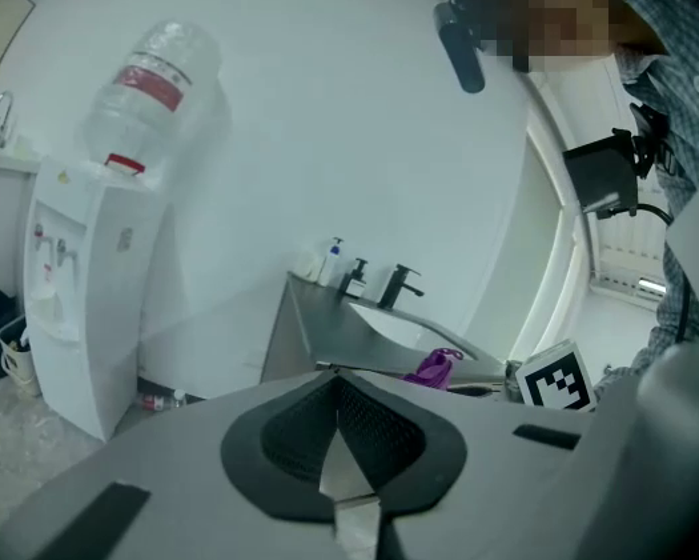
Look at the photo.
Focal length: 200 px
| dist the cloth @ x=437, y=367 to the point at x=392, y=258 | 0.628 m. |
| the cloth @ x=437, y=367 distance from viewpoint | 0.218 m. |
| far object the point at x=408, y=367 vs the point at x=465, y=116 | The point at x=465, y=116. |
